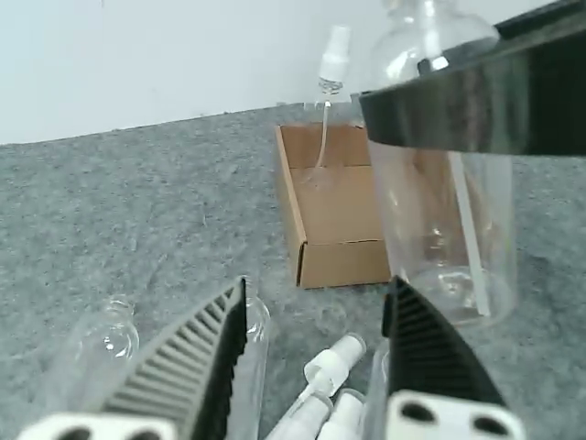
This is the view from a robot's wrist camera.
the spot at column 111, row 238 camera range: 16in.
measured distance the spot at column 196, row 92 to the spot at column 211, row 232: 10in.
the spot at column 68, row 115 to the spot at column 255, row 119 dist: 10in.
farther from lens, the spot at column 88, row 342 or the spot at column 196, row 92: The spot at column 196, row 92.
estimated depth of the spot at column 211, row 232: 16in.
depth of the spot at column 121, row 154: 20in.
